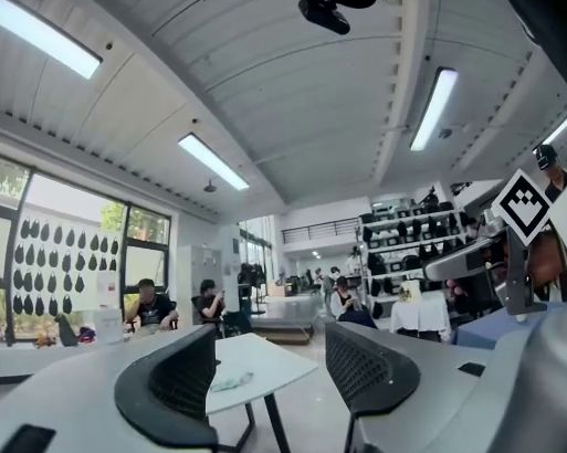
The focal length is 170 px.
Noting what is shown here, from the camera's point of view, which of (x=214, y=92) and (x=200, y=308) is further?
(x=200, y=308)

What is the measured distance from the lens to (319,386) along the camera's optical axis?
4.374ft

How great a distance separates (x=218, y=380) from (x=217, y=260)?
10.220ft

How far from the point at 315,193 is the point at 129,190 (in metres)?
3.486

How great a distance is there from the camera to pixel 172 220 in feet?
10.091

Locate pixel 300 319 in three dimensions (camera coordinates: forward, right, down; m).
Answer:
(3.106, 0.364, 1.905)

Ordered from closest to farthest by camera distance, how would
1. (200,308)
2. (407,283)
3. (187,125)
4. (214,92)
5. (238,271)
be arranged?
(214,92)
(187,125)
(407,283)
(200,308)
(238,271)

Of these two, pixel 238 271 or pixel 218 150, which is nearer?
pixel 218 150

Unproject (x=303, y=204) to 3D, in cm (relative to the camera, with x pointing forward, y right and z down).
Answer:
(364.9, 43.6, -47.3)

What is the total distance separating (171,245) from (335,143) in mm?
3411

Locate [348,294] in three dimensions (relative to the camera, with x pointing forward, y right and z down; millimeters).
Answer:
(2369, 1017, 1027)

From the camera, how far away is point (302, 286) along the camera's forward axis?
503.8 centimetres

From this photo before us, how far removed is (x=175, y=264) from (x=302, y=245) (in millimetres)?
3455

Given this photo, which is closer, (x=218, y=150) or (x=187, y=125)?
(x=187, y=125)

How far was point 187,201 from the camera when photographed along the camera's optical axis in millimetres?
3188

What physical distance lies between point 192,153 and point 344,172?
2535 mm

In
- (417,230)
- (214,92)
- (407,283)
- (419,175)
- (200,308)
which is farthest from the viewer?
(419,175)

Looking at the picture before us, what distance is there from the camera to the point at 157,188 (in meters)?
2.510

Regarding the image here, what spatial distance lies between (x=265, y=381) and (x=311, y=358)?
1.897 meters

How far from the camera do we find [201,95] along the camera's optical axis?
1.236 m

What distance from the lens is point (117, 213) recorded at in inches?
80.76

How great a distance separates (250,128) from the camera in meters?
1.863

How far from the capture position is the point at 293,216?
5.346 meters
